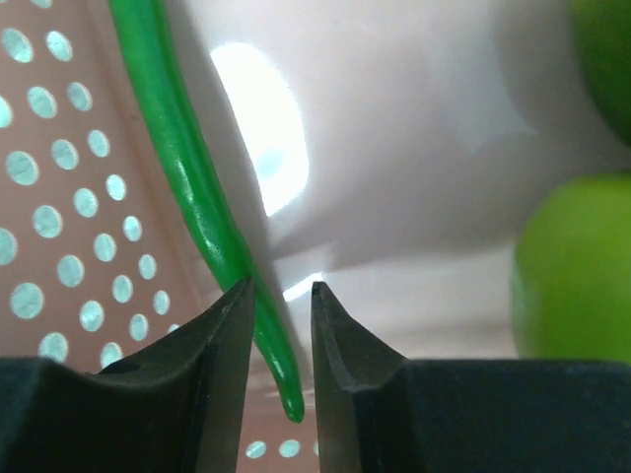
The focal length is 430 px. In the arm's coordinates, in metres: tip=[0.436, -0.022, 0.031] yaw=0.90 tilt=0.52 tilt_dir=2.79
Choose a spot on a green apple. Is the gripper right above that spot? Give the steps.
Green apple: at (611, 296)
Where the gripper would land: (291, 266)
Gap right in the image ≈ 0.078 m
Gap up in the image ≈ 0.030 m, after correcting for the viewing angle (in raw pixels, the point is below the landing spot)
Image right, in the arm's axes = (cos(yaw), sin(yaw)) = (cos(0.90), sin(0.90)) = (0.622, 0.783)
Image up, in the arm's axes = (-sin(yaw), cos(yaw)) = (-0.783, 0.622)
Move = gap right × image right + gap up × image up = 0.078 × (0.622, 0.783) + 0.030 × (-0.783, 0.622) = (0.025, 0.080) m
New position = tip + move = (0.436, -0.022) + (0.025, 0.080) = (0.461, 0.058) m
Distance to move = √(0.025² + 0.080²) = 0.084 m
Lined up (within 0.02 m)? 0.084 ≥ 0.02, so no
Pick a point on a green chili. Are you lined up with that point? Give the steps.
Green chili: at (187, 168)
Where the gripper would land: (291, 266)
Gap right in the image ≈ -0.029 m
Gap up in the image ≈ 0.042 m
Image right, in the arm's axes = (cos(yaw), sin(yaw)) = (cos(0.90), sin(0.90)) = (0.622, 0.783)
Image up, in the arm's axes = (-sin(yaw), cos(yaw)) = (-0.783, 0.622)
Move = gap right × image right + gap up × image up = -0.029 × (0.622, 0.783) + 0.042 × (-0.783, 0.622) = (-0.051, 0.003) m
New position = tip + move = (0.436, -0.022) + (-0.051, 0.003) = (0.385, -0.019) m
Distance to move = √((-0.051)² + 0.003²) = 0.051 m
Lined up (within 0.02 m)? 0.051 ≥ 0.02, so no
